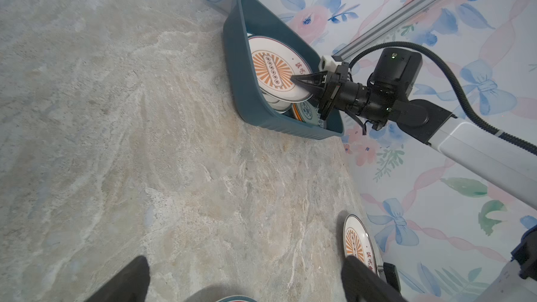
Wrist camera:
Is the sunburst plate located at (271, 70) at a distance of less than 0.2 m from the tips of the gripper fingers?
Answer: Nope.
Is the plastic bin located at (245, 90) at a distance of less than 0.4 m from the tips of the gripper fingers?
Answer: Yep.
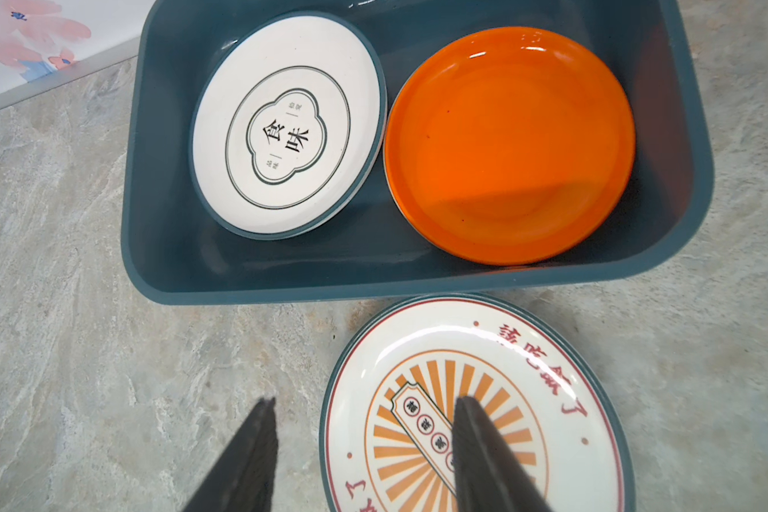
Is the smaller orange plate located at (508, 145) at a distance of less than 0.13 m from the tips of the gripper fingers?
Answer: Nope.
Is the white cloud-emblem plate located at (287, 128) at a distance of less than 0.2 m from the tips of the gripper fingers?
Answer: Nope.
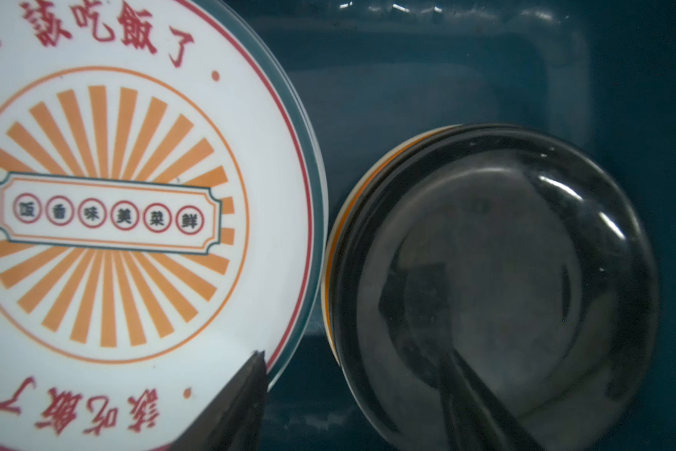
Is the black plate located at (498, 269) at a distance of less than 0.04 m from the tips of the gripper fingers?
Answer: Nope.
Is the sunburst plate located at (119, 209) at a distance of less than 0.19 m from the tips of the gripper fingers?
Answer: Yep.
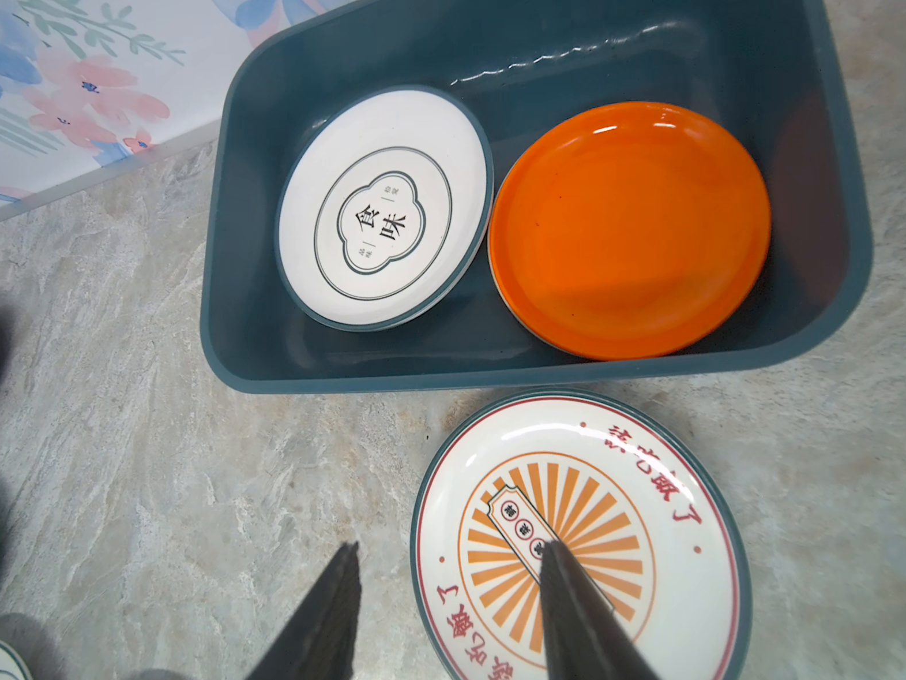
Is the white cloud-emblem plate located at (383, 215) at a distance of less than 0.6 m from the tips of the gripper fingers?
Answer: Yep.
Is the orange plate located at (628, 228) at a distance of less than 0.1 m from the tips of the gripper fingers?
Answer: Nope.
